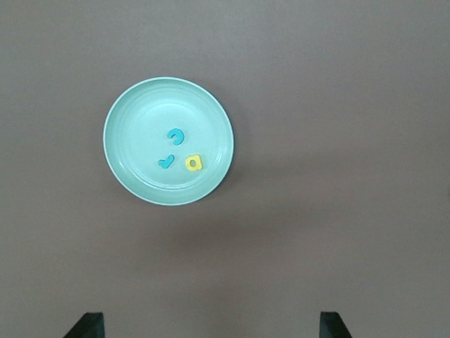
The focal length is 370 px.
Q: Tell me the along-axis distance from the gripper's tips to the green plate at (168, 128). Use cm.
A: about 41.6 cm
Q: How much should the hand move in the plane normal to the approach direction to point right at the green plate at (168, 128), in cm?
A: left: 9.7 cm, up: 11.0 cm
